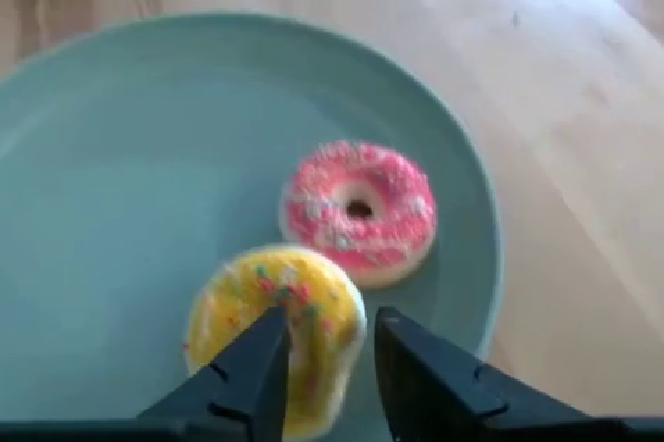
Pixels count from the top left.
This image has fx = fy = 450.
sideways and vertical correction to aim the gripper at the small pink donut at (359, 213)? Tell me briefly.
Roughly 0.9cm to the right and 1.8cm up.
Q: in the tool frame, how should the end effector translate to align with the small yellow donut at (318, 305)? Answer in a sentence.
Move 0.5cm to the left and 0.6cm up to align with the small yellow donut at (318, 305).
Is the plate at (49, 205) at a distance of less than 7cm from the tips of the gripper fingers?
No.
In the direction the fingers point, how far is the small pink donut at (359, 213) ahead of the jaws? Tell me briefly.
About 3.6cm along the axis.
